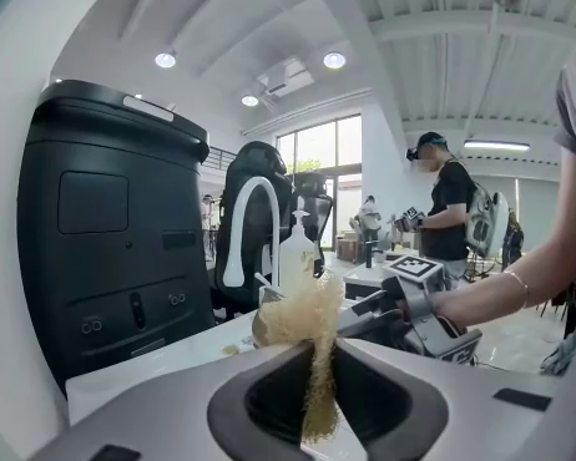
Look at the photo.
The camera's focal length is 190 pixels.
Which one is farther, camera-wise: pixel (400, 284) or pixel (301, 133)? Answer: Pixel (301, 133).
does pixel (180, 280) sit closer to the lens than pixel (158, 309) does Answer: No.
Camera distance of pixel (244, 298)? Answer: 83.9 centimeters.
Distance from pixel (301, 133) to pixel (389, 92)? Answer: 459.5 centimeters.
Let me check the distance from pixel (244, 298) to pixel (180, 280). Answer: 39.9 centimeters.
